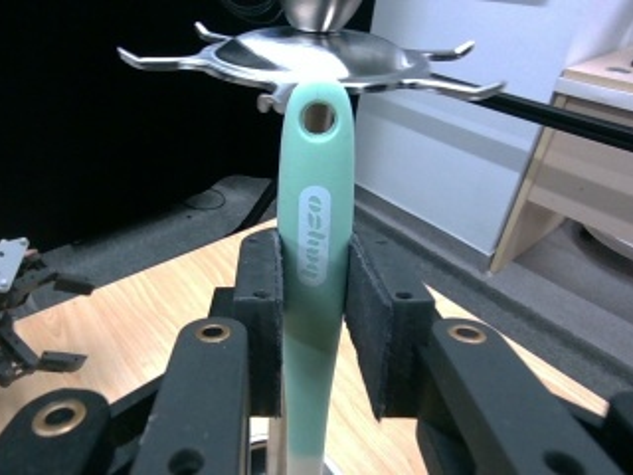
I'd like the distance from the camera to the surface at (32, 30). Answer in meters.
Maybe 1.061 meters.
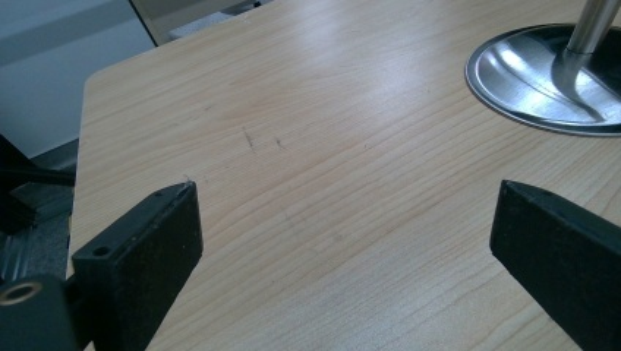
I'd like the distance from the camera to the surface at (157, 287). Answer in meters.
Maybe 0.075 meters.
